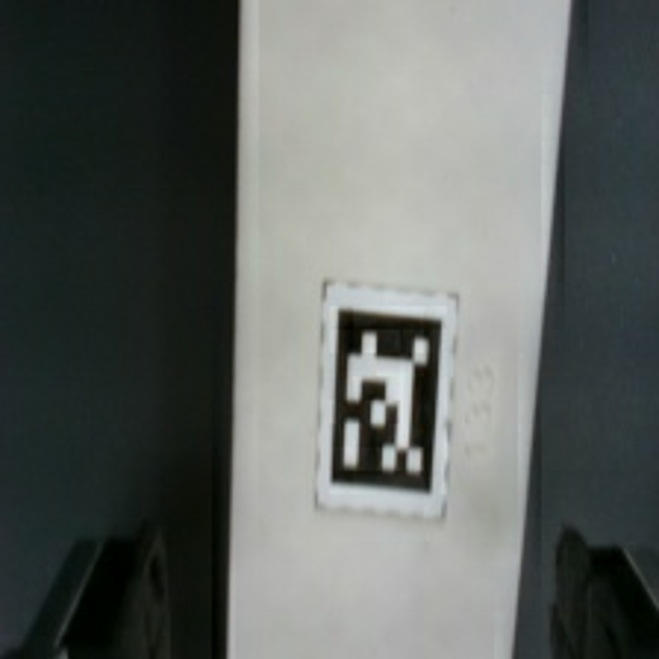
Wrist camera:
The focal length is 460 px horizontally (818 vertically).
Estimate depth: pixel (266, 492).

9.2 centimetres

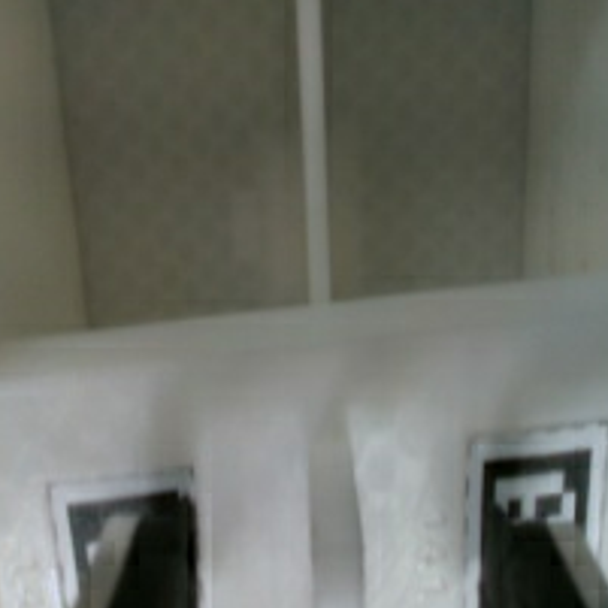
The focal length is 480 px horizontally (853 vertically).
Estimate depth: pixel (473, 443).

8.5 centimetres

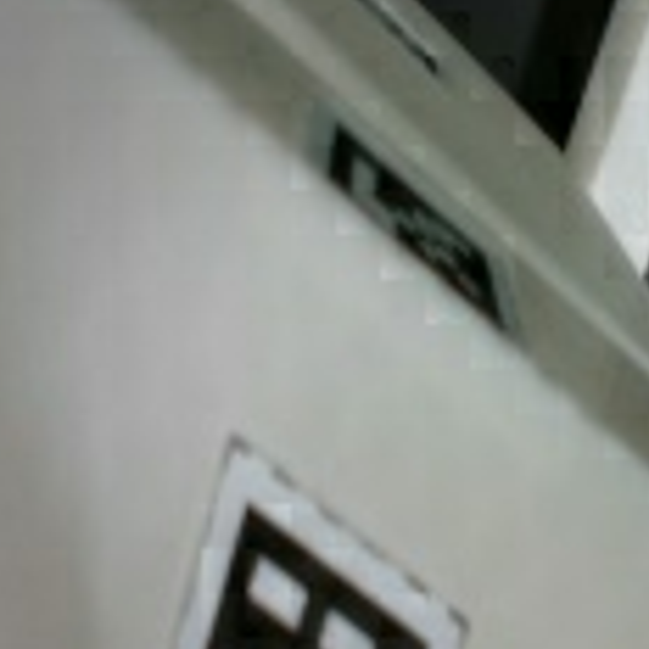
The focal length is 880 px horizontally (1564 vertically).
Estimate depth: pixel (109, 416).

8.6 centimetres

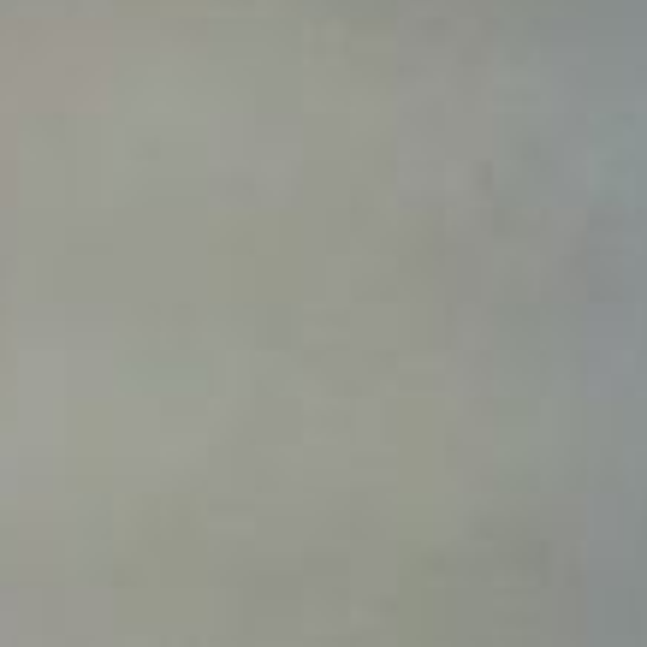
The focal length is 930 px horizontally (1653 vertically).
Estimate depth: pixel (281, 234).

6.3 centimetres

